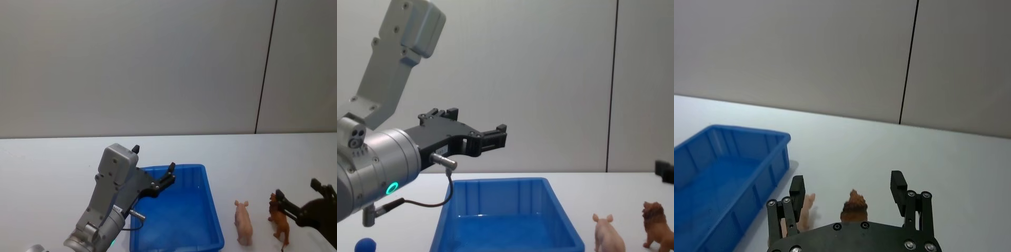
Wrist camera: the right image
1. The surface at 920,13 or the surface at 843,199, which one's closer? Answer in JSON.
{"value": "surface at 843,199"}
2. Tell me the distance between the camera and the surface at 714,154. I need it in mm. Answer in JSON.
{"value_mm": 423}
3. What's the z-distance of the surface at 686,79 from the camera, in mm? Answer in JSON.
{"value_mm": 703}
4. Looking at this photo, what's the depth of the surface at 819,172, in mm? Answer in JSON.
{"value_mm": 405}
5. what is distance of the surface at 725,188 to the camera
I need it in mm. Answer in JSON.
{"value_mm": 361}
